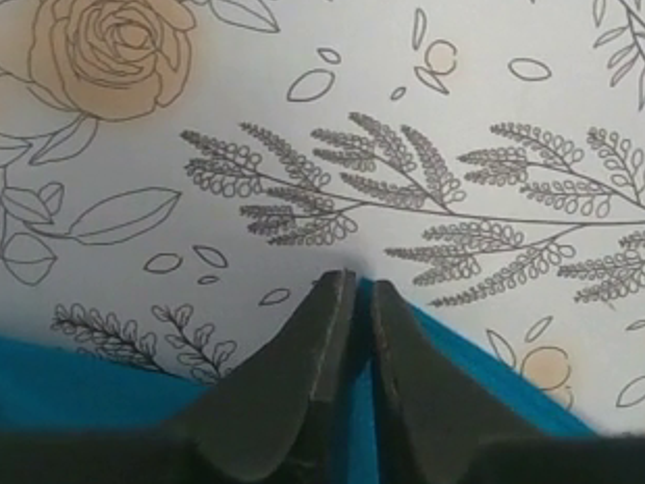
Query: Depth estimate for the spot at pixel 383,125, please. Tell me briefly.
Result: About 14.5 cm.
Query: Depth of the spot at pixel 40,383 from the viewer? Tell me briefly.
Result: Somewhere near 14.4 cm.
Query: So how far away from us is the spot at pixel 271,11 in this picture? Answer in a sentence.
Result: The spot at pixel 271,11 sits about 13.7 cm away.
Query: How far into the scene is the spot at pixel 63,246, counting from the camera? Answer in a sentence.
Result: It's about 14.8 cm away.
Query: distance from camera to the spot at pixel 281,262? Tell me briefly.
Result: 15.3 cm or so.
